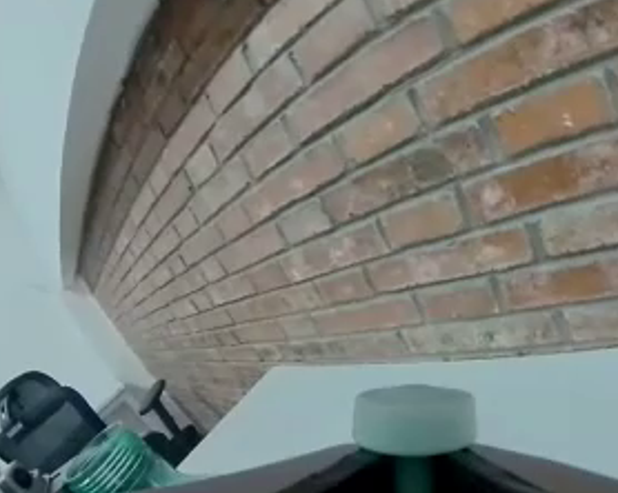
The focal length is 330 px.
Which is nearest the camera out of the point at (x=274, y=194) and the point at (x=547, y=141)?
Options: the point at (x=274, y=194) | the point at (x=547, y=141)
the point at (x=547, y=141)
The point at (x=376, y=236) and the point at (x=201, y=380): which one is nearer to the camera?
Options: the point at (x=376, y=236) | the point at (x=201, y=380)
the point at (x=376, y=236)
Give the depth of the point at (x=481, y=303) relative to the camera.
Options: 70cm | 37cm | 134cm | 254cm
37cm
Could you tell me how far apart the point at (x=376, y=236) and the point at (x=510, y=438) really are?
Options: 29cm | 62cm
29cm
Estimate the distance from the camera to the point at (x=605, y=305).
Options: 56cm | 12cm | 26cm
26cm
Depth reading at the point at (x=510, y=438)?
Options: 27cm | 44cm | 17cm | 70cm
27cm
